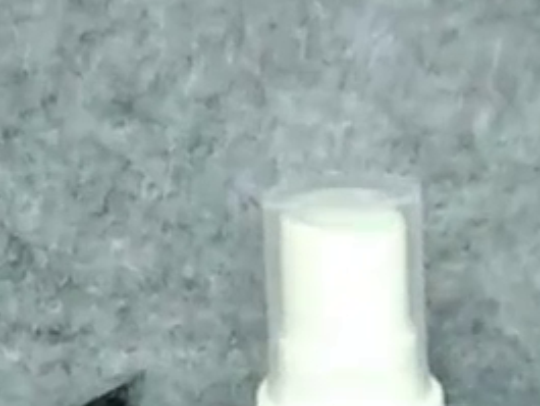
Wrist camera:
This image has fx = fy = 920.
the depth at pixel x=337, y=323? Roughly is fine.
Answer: 11 cm.
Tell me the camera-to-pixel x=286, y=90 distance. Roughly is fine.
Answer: 12 cm.
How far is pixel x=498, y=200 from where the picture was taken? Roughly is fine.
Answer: 12 cm.
